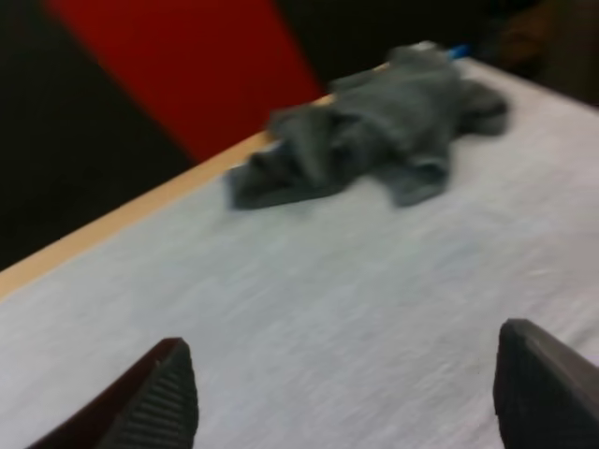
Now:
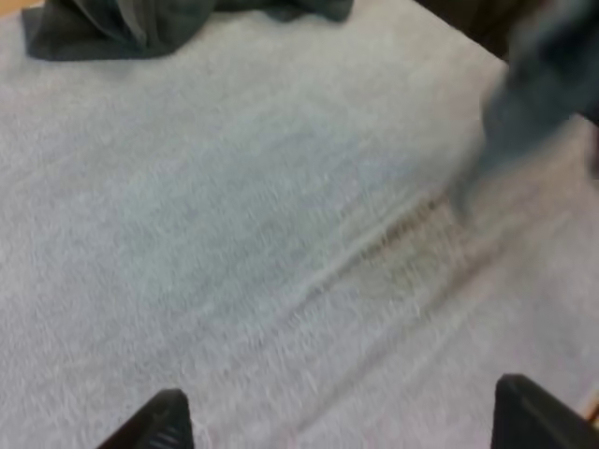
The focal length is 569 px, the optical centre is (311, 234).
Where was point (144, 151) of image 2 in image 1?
[325, 278]
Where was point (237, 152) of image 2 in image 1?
[407, 272]
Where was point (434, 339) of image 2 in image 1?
out of view
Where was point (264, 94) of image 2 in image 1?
[429, 214]
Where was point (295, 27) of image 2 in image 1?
[453, 149]
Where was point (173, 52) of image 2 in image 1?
[343, 191]
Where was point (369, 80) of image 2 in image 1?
[533, 189]
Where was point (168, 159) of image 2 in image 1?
[346, 284]
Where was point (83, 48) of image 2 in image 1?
[272, 196]
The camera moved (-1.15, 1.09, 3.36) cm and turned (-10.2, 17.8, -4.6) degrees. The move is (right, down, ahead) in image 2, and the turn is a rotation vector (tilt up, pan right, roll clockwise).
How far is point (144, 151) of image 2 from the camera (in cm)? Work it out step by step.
Same point in image 1: (325, 278)
Lens distortion: small
Corrected for the turn = (325, 278) rotated by (10.2, -17.8, 4.6) degrees = (144, 169)
Shift in y = 169 - 151 = 18 px
Pixels from centre = 169 - 234 = -65 px
Depth = (focal length * move down - pixels from centre * move ahead) / shift = (569 * 1.09 - (-65) * 3.36) / 18 = (620.21 - (-218.4)) / 18 = 838.61 / 18 = 46.6 cm
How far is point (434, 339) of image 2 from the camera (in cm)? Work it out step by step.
Same point in image 1: out of view, so can't triangulate
Depth ≈ 41.8 cm
